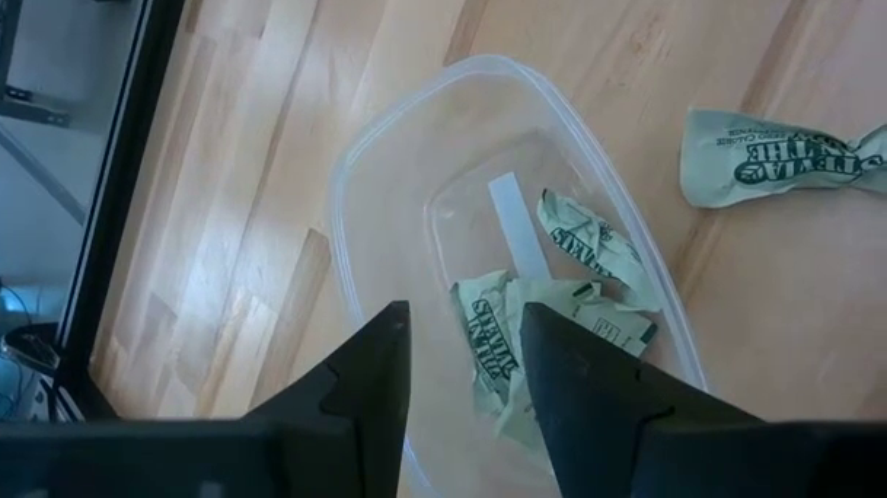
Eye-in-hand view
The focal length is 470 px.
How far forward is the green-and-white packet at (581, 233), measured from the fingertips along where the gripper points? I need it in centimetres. Estimated 4.3 cm.
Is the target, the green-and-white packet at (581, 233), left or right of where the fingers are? The answer is right.
